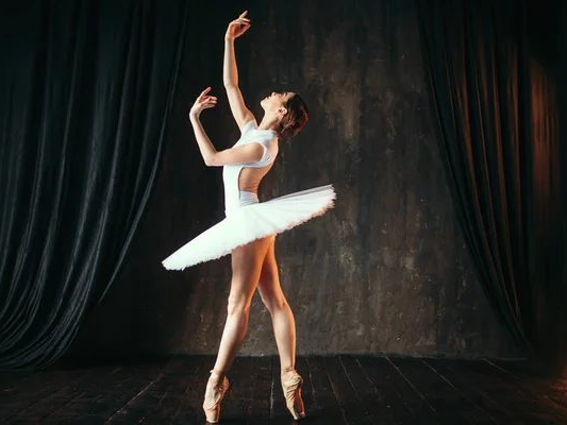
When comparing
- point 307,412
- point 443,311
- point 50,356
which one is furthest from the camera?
point 443,311

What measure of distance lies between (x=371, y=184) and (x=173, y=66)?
160 centimetres

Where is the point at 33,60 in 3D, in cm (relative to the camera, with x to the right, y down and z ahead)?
(-159, -97, 378)

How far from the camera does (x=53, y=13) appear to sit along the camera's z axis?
12.5 feet

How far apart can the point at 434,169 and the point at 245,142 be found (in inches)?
83.0

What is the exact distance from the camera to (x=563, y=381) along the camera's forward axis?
3483 millimetres

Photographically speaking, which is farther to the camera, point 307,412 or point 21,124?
point 21,124

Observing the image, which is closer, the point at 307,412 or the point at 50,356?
the point at 307,412

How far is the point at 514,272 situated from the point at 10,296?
3.16 meters

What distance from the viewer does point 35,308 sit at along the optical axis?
11.9 ft

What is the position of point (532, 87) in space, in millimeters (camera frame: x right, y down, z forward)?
(1635, -822, 3966)

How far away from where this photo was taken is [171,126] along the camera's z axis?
4277 millimetres

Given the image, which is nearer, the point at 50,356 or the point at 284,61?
the point at 50,356

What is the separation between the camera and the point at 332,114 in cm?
431

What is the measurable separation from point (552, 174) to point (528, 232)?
1.35 feet

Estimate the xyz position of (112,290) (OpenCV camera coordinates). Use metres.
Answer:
(-1.19, 0.54, 4.14)

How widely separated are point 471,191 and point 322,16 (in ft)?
5.46

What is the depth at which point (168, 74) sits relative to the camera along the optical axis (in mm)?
3682

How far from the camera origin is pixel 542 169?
3.94m

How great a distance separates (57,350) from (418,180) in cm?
266

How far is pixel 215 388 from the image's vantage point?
8.27 ft

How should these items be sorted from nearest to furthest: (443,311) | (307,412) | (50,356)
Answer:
(307,412), (50,356), (443,311)

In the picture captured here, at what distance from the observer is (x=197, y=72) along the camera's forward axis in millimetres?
4301
